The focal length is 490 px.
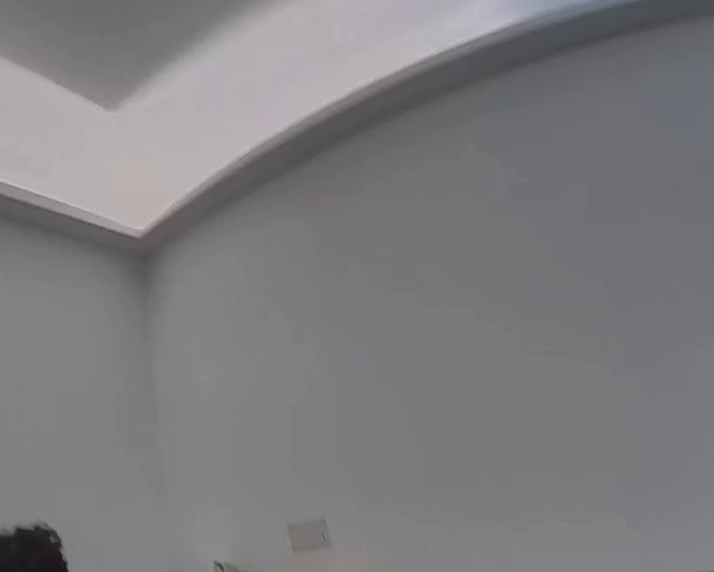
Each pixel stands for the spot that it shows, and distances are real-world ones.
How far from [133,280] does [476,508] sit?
1907 millimetres

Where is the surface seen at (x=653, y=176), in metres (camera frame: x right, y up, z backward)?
(0.831, 0.355, -1.244)

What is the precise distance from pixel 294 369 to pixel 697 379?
51.54 inches

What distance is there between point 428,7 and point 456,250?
986mm

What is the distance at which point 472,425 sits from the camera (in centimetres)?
135.8

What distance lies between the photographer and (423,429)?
1438mm

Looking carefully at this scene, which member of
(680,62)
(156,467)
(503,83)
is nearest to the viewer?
(680,62)

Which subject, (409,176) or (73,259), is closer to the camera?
(409,176)

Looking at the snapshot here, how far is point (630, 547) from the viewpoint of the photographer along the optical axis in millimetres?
1034

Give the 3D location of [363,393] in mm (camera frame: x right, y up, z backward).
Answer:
(17, -342, -1579)

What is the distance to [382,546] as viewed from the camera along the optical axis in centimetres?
142.7

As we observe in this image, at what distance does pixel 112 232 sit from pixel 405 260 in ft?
4.750

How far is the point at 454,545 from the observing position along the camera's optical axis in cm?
130.2

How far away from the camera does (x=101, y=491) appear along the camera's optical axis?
177.6cm

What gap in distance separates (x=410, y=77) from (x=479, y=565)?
1579mm

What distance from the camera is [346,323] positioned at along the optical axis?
1.674 m

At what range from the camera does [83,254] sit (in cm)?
213.7

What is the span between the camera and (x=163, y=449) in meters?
2.085

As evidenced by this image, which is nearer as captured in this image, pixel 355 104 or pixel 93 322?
pixel 355 104

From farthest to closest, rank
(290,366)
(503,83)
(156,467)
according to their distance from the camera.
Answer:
1. (156,467)
2. (290,366)
3. (503,83)

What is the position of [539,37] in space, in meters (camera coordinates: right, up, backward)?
(0.536, 0.847, -1.447)

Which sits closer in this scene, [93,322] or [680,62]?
[680,62]

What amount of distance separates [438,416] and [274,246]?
36.88 inches
